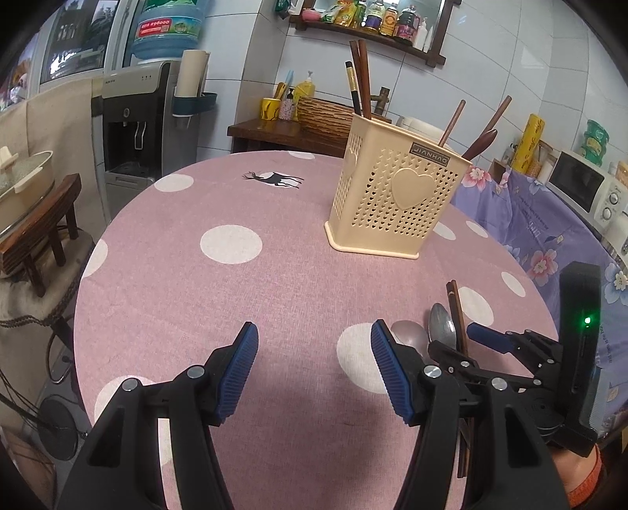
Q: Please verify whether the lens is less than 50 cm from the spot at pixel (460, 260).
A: yes
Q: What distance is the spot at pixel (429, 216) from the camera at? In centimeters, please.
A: 27.2 cm or so.
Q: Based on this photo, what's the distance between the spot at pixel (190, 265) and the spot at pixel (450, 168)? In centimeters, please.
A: ~29.3 cm
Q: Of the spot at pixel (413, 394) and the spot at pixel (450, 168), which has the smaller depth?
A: Closer: the spot at pixel (413, 394)
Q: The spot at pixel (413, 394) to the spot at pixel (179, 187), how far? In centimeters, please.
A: The distance is about 39.3 cm.
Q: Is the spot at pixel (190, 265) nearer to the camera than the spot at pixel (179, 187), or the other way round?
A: That's the spot at pixel (190, 265).
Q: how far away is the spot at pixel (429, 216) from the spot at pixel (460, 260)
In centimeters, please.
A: Best guess: 14.0 cm.
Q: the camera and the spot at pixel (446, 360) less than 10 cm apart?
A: no
